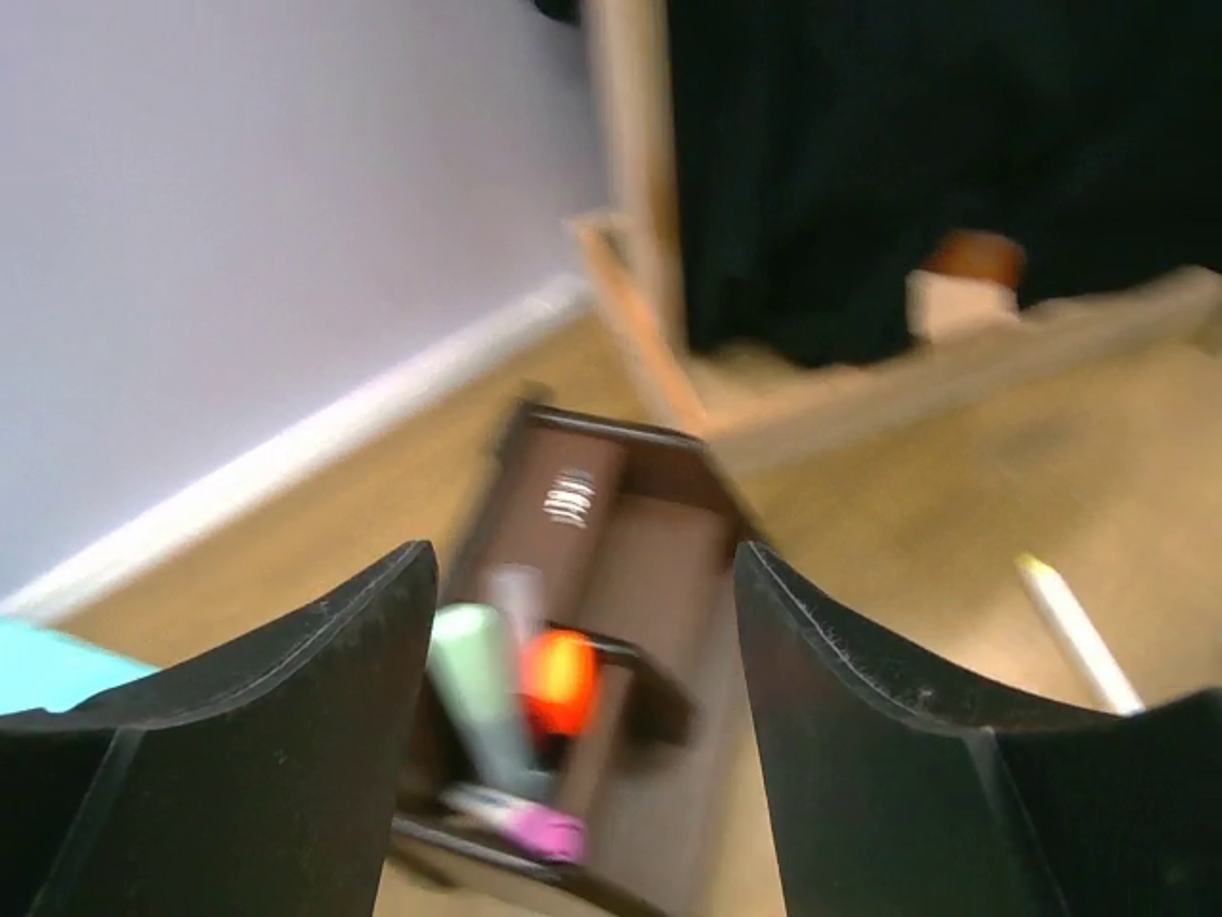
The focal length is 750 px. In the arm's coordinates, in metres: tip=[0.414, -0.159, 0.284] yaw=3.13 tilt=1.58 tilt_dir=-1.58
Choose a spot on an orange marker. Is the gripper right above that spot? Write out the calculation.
Orange marker: at (562, 667)
Where the gripper would land: (663, 844)
Offset right in the image ≈ -0.025 m
Offset up in the image ≈ 0.030 m
Image right, in the arm's axes = (cos(yaw), sin(yaw)) = (cos(3.13), sin(3.13)) = (-1.000, 0.012)
Image up, in the arm's axes = (-sin(yaw), cos(yaw)) = (-0.012, -1.000)
Move = offset right × image right + offset up × image up = -0.025 × (-1.000, 0.012) + 0.030 × (-0.012, -1.000) = (0.025, -0.030) m
Goal = tip + move = (0.414, -0.159) + (0.025, -0.030) = (0.439, -0.189) m
Length of the move = √(0.025² + (-0.030)²) = 0.039 m
Lined up (within 0.02 m)? 0.039 ≥ 0.02, so no
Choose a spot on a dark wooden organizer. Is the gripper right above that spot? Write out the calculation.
Dark wooden organizer: at (642, 774)
Where the gripper would land: (663, 844)
Offset right in the image ≈ -0.008 m
Offset up in the image ≈ 0.028 m
Image right, in the arm's axes = (cos(yaw), sin(yaw)) = (cos(3.13), sin(3.13)) = (-1.000, 0.012)
Image up, in the arm's axes = (-sin(yaw), cos(yaw)) = (-0.012, -1.000)
Move = offset right × image right + offset up × image up = -0.008 × (-1.000, 0.012) + 0.028 × (-0.012, -1.000) = (0.008, -0.028) m
Goal = tip + move = (0.414, -0.159) + (0.008, -0.028) = (0.422, -0.187) m
Length of the move = √(0.008² + (-0.028)²) = 0.029 m
Lined up (within 0.02 m)? 0.029 ≥ 0.02, so no
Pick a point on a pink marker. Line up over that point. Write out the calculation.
Pink marker: at (554, 835)
Where the gripper would land: (663, 844)
Offset right in the image ≈ -0.026 m
Offset up in the image ≈ -0.021 m
Image right, in the arm's axes = (cos(yaw), sin(yaw)) = (cos(3.13), sin(3.13)) = (-1.000, 0.012)
Image up, in the arm's axes = (-sin(yaw), cos(yaw)) = (-0.012, -1.000)
Move = offset right × image right + offset up × image up = -0.026 × (-1.000, 0.012) + (-0.021) × (-0.012, -1.000) = (0.026, 0.021) m
Goal = tip + move = (0.414, -0.159) + (0.026, 0.021) = (0.440, -0.138) m
Length of the move = √(0.026² + 0.021²) = 0.033 m
Lined up before moving (within 0.02 m)? 0.033 ≥ 0.02, so no
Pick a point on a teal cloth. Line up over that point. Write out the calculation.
Teal cloth: at (52, 669)
Where the gripper would land: (663, 844)
Offset right in the image ≈ -0.349 m
Offset up in the image ≈ 0.105 m
Image right, in the arm's axes = (cos(yaw), sin(yaw)) = (cos(3.13), sin(3.13)) = (-1.000, 0.012)
Image up, in the arm's axes = (-sin(yaw), cos(yaw)) = (-0.012, -1.000)
Move = offset right × image right + offset up × image up = -0.349 × (-1.000, 0.012) + 0.105 × (-0.012, -1.000) = (0.348, -0.109) m
Goal = tip + move = (0.414, -0.159) + (0.348, -0.109) = (0.762, -0.268) m
Length of the move = √(0.348² + (-0.109)²) = 0.365 m
Lined up before moving (within 0.02 m)? 0.365 ≥ 0.02, so no
